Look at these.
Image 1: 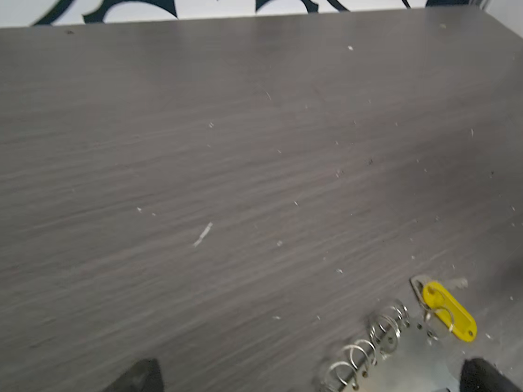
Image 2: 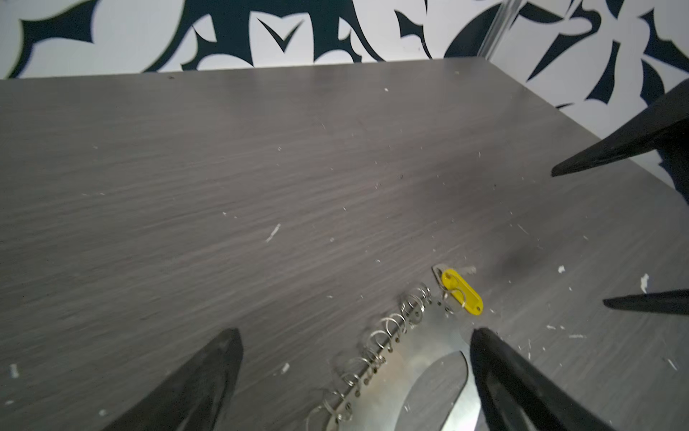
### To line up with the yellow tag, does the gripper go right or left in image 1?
right

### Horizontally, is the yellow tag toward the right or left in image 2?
right

